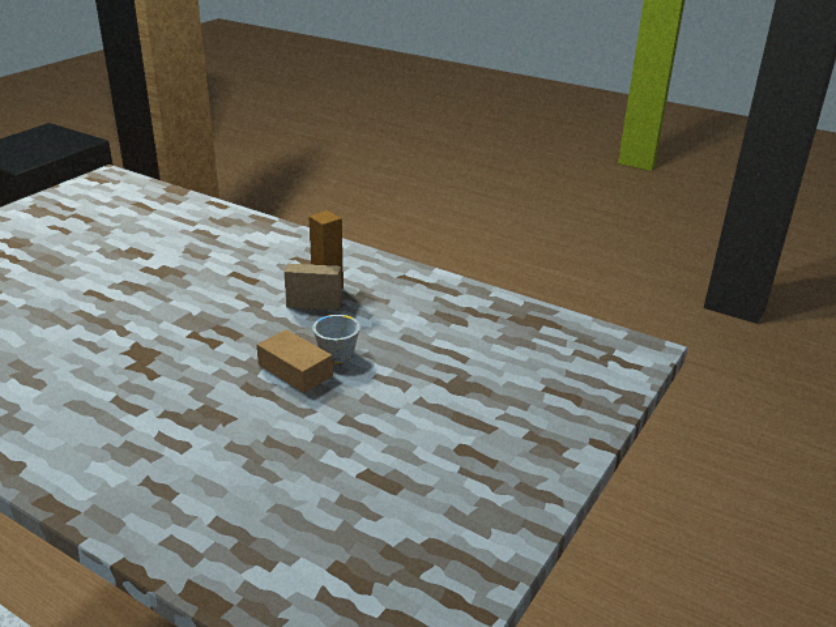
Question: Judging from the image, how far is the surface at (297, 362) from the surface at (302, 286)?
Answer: 8 in.

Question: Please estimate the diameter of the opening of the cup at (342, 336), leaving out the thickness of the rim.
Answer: 2 in.

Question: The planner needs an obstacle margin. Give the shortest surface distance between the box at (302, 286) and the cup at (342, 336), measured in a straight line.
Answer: 3 in.

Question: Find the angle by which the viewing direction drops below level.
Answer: 32°.

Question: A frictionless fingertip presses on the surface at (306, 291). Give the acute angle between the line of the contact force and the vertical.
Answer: 90°.

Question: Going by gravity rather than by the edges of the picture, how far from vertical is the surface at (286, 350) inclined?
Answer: 90°.

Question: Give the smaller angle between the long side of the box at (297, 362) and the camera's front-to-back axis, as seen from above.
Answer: 50°.

